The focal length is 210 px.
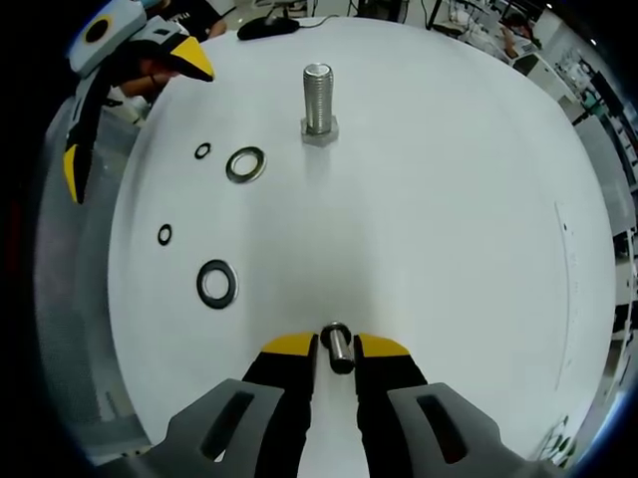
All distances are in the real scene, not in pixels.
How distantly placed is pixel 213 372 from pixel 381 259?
15.4 cm

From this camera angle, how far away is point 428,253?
14.3 centimetres

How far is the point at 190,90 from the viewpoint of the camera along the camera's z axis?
18.6 centimetres

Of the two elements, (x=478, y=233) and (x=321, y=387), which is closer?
(x=321, y=387)

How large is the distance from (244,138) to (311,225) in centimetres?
10.4

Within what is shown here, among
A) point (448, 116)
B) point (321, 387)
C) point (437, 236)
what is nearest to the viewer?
point (321, 387)

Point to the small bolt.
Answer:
(338, 349)

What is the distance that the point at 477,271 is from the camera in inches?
5.53

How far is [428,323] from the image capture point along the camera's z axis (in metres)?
0.133

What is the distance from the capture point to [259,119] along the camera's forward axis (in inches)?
6.59

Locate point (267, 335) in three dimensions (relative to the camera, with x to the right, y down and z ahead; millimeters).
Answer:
(-40, 62, 131)

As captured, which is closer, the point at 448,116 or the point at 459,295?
the point at 459,295

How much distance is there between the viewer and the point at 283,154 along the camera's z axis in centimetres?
15.8

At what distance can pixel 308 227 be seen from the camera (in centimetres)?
14.6

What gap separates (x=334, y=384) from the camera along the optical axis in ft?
0.407

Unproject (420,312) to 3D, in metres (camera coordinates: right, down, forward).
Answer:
(0.066, 0.049, 0.135)

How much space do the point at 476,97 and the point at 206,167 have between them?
1.148 ft

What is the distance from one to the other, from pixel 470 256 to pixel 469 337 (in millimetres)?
66
